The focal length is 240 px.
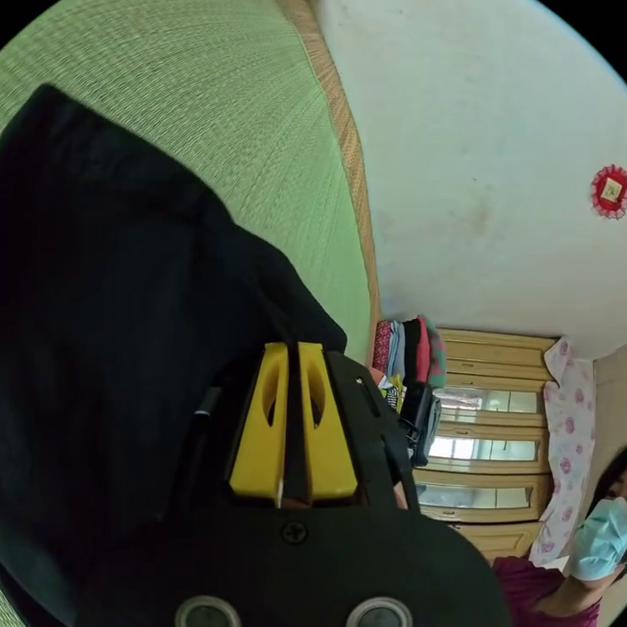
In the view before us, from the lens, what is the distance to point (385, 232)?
108.7cm

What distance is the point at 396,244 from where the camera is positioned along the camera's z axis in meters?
1.144

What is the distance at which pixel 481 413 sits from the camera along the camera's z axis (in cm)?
146.5

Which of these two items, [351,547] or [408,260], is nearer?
[351,547]

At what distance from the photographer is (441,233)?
39.55 inches

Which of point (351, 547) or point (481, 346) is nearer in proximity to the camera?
point (351, 547)

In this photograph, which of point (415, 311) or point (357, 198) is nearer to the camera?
point (357, 198)

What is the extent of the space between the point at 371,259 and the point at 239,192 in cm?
98.2

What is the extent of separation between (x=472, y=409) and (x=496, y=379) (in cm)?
31.0

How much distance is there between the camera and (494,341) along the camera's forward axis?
163.9 centimetres

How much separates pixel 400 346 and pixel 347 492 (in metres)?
1.441

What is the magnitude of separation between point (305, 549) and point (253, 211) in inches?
8.99

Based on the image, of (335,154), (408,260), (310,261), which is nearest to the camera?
(310,261)

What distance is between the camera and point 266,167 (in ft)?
0.721

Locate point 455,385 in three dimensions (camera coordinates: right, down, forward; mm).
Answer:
(1110, 510, 1601)

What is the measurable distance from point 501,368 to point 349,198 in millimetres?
1819

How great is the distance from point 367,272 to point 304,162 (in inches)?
27.01

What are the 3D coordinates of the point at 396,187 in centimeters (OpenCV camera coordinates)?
(32.7, -50.1, 85.3)

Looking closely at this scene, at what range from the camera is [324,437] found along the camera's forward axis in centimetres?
7.0

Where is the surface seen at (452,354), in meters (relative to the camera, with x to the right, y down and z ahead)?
(1.112, 0.285, 1.707)

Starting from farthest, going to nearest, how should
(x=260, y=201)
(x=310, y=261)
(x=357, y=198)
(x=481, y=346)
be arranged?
(x=481, y=346)
(x=357, y=198)
(x=310, y=261)
(x=260, y=201)

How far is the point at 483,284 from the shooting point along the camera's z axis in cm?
124.1

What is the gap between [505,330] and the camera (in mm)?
1625
